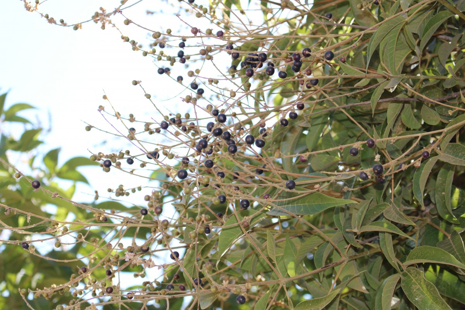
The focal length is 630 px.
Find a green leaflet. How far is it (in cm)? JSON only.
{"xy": [305, 203], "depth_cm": 60.4}
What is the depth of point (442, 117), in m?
0.66
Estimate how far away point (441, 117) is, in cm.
66.2
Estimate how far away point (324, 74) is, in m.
0.76
